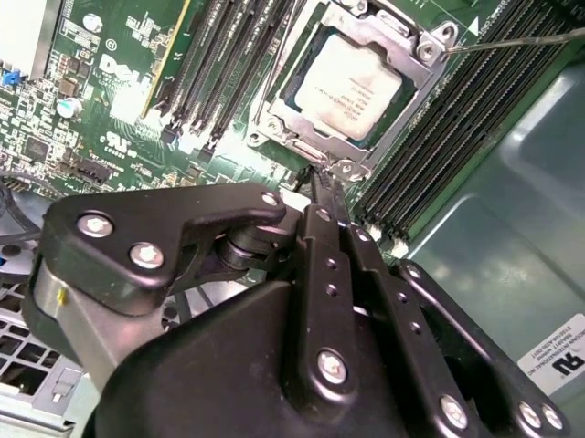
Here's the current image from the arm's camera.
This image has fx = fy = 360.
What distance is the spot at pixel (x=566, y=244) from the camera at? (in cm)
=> 14.6
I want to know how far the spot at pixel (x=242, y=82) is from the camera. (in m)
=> 0.185
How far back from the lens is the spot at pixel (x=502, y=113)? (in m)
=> 0.193
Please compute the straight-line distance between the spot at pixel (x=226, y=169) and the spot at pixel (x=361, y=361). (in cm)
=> 15.3
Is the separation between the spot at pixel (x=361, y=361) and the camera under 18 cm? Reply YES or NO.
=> YES
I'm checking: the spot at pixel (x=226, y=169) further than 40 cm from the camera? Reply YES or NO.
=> NO
